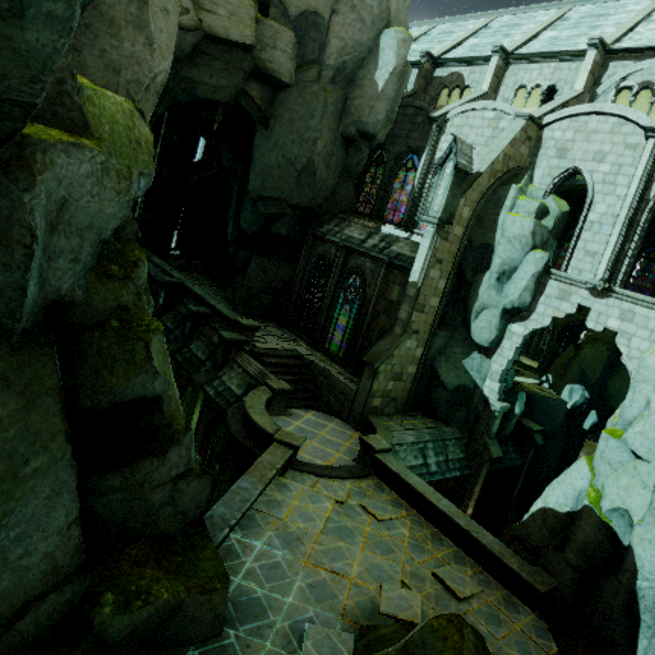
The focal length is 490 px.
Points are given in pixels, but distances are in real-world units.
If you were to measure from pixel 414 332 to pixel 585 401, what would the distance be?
1772cm

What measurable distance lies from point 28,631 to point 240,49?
23160mm

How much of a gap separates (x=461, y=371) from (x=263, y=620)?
584 inches

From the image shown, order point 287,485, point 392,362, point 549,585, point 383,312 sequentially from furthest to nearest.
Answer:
point 383,312 > point 392,362 > point 287,485 > point 549,585

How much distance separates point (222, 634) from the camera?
9.81 metres

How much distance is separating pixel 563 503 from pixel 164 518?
10844 millimetres

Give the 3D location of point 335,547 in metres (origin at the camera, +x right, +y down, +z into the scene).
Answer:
(0.29, 5.83, 13.09)

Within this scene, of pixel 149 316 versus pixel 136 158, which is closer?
pixel 136 158

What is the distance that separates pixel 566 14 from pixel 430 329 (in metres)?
23.1

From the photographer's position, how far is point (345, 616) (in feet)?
35.8

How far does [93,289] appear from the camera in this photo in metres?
9.76

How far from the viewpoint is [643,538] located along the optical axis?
10680 millimetres

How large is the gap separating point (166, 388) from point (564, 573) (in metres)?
11.4

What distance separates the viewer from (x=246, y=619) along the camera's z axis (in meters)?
10.3

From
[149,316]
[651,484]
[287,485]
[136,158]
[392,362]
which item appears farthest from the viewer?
[392,362]

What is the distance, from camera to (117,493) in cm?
965

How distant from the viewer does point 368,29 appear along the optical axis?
24497 mm

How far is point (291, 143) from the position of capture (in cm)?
2545

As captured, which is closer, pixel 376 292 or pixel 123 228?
pixel 123 228

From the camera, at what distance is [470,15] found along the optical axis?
116 feet

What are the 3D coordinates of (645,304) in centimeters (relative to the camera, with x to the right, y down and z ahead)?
(1207, -87, 1698)

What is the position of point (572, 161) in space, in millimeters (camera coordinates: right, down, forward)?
(10887, -7359, 20164)

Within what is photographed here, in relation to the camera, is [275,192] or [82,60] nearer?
[82,60]
